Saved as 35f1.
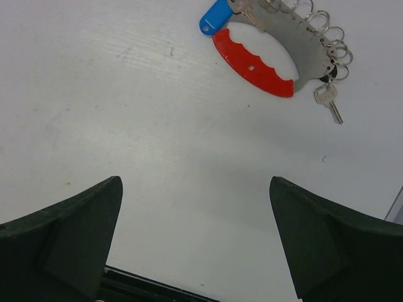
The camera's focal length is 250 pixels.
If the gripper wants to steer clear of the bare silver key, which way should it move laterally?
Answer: left
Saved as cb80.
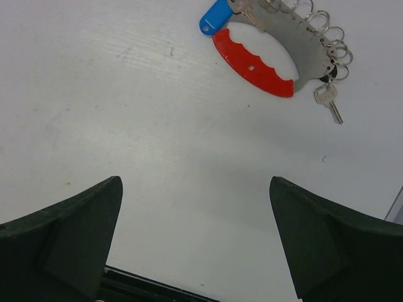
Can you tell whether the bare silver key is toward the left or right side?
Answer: right
